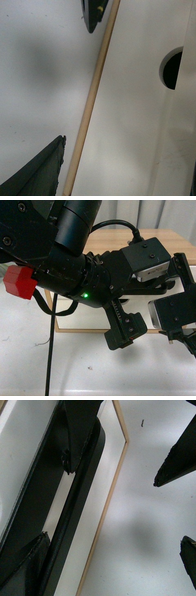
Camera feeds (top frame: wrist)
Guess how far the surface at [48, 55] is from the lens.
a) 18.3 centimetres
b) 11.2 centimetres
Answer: a
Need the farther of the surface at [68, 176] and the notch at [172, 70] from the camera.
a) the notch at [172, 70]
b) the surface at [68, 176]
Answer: b
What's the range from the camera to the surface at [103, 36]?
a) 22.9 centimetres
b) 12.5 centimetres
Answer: a
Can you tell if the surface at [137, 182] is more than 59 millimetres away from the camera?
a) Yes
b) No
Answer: a
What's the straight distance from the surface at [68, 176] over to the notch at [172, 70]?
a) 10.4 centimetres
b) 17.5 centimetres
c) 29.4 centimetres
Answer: b
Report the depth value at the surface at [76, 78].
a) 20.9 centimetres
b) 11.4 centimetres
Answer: a
